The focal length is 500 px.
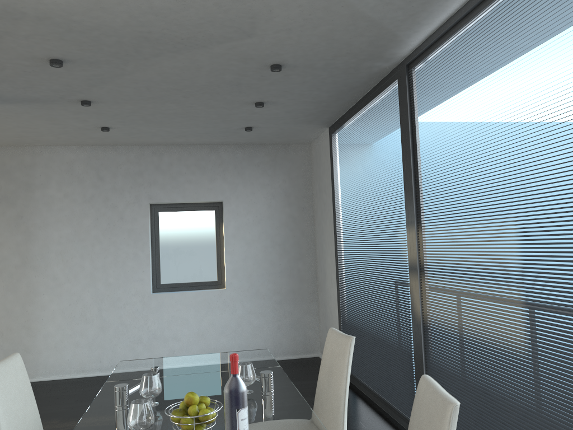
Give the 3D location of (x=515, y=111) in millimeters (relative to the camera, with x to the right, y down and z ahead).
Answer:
(1104, -497, 2391)

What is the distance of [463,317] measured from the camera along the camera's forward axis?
2.88m

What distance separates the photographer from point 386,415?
4035mm

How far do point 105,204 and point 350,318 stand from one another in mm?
3177

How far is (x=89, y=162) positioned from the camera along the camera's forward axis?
5.91 m

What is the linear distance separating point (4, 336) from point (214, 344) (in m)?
2.36

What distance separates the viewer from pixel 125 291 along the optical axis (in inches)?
232

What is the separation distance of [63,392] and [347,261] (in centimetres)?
323

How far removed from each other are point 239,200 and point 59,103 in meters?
2.51

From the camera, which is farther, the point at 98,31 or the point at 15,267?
the point at 15,267

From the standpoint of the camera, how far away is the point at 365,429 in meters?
3.74

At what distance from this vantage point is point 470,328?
9.33 ft

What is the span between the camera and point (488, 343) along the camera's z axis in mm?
2615

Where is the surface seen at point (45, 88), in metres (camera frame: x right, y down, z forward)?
(-1.86, -0.97, 3.83)

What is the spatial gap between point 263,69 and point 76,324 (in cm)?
390

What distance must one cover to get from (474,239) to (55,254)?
15.8 feet

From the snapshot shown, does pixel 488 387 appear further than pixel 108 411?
Yes

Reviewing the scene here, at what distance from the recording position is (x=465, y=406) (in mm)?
2892

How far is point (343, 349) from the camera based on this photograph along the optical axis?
240cm

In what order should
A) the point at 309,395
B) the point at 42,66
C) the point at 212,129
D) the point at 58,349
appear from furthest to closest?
1. the point at 58,349
2. the point at 212,129
3. the point at 309,395
4. the point at 42,66

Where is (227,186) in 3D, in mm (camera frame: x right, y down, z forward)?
(-737, -360, 6192)

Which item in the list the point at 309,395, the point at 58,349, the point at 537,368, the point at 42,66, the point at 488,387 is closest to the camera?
the point at 537,368

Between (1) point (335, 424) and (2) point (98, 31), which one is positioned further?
(2) point (98, 31)
